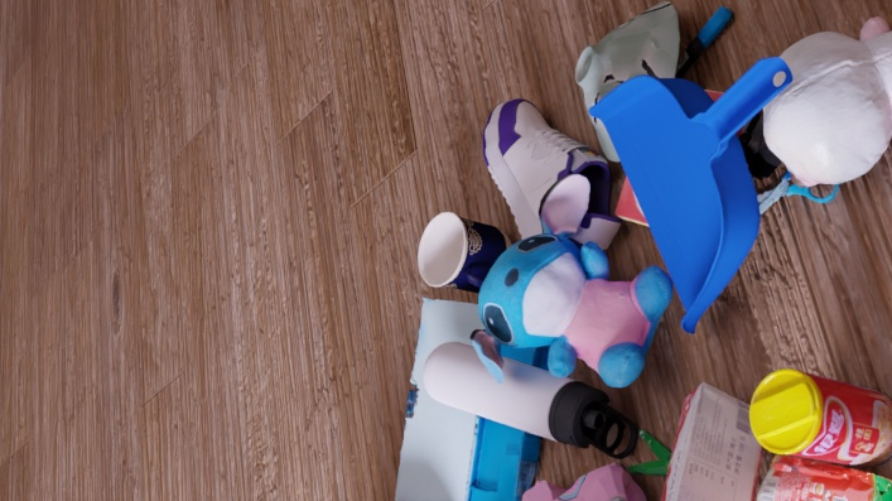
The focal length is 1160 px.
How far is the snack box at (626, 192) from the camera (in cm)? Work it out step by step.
Opposite edges: (708, 89), (632, 224)
Physical size parallel to the image plane ≈ 15.3 cm
Size in pixels = √((708 − 632)² + (224 − 89)²) = 155 px
Depth = focal length × physical size ÷ size in pixels = 1160 × 15.3 ÷ 155 = 114.5 cm
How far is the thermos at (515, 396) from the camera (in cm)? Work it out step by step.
Opposite edges: (426, 358), (636, 428)
Physical size parallel to the image plane ≈ 23.0 cm
Size in pixels = √((636 − 426)² + (428 − 358)²) = 221 px
Depth = focal length × physical size ÷ size in pixels = 1160 × 23.0 ÷ 221 = 120.7 cm
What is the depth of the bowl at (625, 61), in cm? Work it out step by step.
Opposite edges: (673, 4), (593, 124)
Physical size parallel to the image plane ≈ 14.9 cm
Size in pixels = √((673 − 593)² + (124 − 4)²) = 144 px
Depth = focal length × physical size ÷ size in pixels = 1160 × 14.9 ÷ 144 = 120.0 cm
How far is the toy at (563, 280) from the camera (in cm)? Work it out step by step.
Opposite edges: (499, 256), (644, 368)
Physical size parallel to the image plane ≈ 18.2 cm
Size in pixels = √((644 − 499)² + (368 − 256)²) = 183 px
Depth = focal length × physical size ÷ size in pixels = 1160 × 18.2 ÷ 183 = 115.4 cm
